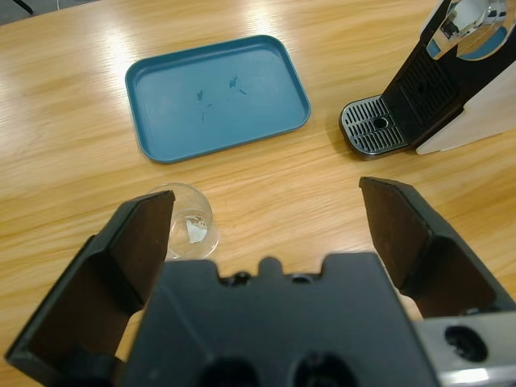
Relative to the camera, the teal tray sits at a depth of 347 millimetres.
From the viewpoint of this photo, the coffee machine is 216 millimetres away.
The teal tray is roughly 241 millimetres across.
